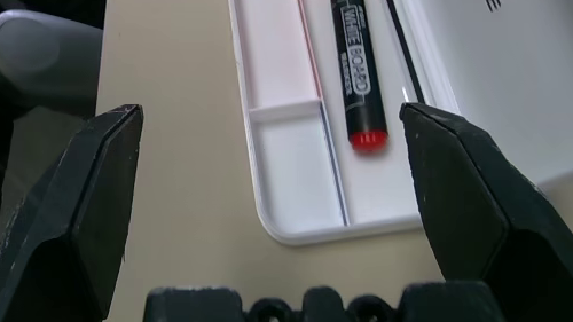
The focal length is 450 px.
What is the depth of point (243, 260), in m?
0.20
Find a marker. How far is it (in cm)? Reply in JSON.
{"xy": [356, 65], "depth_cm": 21.9}
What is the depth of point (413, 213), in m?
0.20
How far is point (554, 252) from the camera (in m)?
0.07
